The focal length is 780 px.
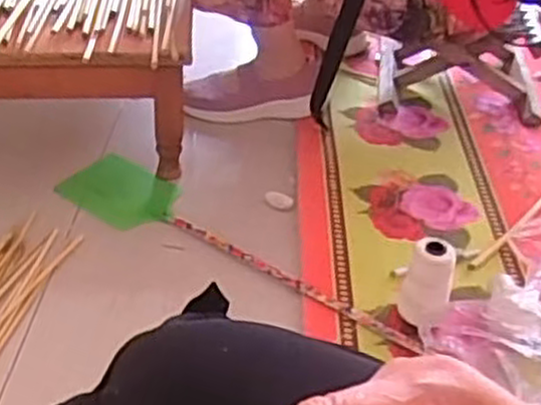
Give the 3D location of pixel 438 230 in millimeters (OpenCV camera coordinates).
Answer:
(236, 38, 1168)

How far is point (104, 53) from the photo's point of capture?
3.483 ft

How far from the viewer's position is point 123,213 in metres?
1.172

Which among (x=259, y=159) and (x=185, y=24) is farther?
(x=259, y=159)

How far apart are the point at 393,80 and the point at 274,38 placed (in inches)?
10.03

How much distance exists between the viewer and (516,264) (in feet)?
3.727

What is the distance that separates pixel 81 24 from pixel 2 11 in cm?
14.4

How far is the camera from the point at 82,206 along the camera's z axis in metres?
1.175

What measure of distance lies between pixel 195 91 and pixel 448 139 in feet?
1.426

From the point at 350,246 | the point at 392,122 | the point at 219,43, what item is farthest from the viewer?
the point at 219,43

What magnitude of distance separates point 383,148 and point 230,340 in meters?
0.974

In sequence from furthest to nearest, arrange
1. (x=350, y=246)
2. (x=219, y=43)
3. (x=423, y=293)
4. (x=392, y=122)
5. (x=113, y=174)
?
(x=219, y=43) > (x=392, y=122) > (x=113, y=174) > (x=350, y=246) > (x=423, y=293)

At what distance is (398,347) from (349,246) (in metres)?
0.175

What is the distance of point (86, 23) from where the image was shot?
1113 mm

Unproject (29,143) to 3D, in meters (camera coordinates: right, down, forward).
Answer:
(-0.417, -0.101, 1.314)

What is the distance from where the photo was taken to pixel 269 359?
0.374 m

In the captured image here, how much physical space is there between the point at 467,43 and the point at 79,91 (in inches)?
25.23

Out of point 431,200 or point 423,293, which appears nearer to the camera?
point 423,293

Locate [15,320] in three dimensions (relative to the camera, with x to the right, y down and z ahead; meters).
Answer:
(-0.330, 0.154, 0.988)

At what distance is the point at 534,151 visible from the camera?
1340 millimetres

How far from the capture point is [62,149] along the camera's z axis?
1.330 m

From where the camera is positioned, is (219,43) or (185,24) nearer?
(185,24)

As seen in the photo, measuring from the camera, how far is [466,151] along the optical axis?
1.328 meters
